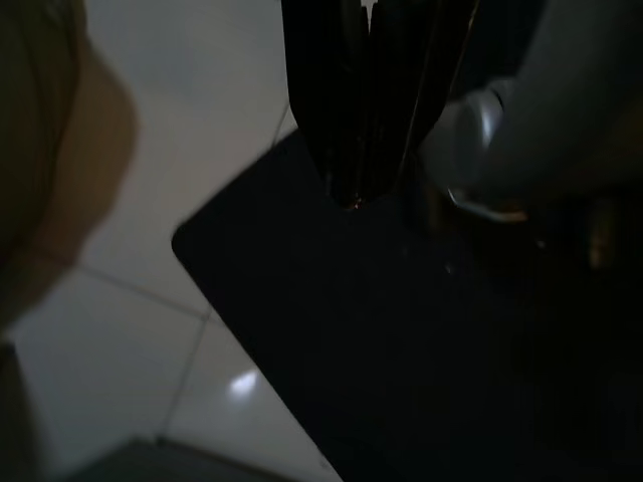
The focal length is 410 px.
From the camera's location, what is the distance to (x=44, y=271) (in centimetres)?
81.9

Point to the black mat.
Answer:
(422, 330)

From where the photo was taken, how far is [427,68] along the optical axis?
6.8cm

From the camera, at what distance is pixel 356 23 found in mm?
66
